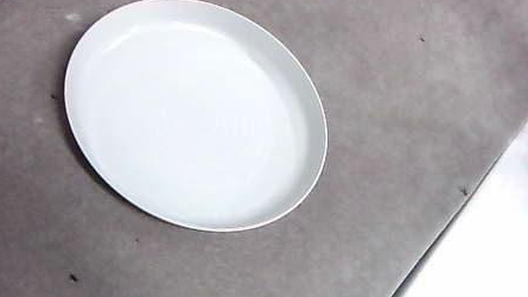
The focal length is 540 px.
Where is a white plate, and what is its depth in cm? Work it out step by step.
Position in the image: (196, 111)
Edge pixels: (83, 36), (309, 194)
Size in pixels = sqrt((309 - 83)^2 + (194 - 36)^2) = 276 px
Real size: about 18.6 cm
Distance from the camera = focal length * real size / size in pixels = 540 * 18.6 / 276 = 36.4 cm
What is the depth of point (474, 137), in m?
0.494
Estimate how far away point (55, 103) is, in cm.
35.3
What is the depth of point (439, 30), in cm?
54.3
